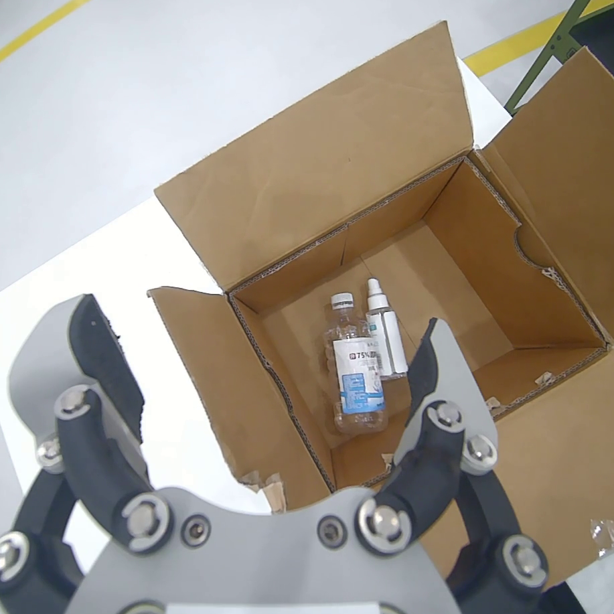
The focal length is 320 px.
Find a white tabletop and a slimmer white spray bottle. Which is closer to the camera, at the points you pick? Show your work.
White tabletop: pixel (71, 282), depth: about 55.7 cm
Slimmer white spray bottle: pixel (386, 332), depth: about 42.6 cm
Depths: 42.6 < 55.7
Closer to the camera: slimmer white spray bottle
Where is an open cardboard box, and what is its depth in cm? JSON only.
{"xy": [521, 272], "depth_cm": 34.0}
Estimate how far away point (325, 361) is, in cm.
46.7
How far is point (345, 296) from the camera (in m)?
0.431
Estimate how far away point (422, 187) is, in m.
0.348
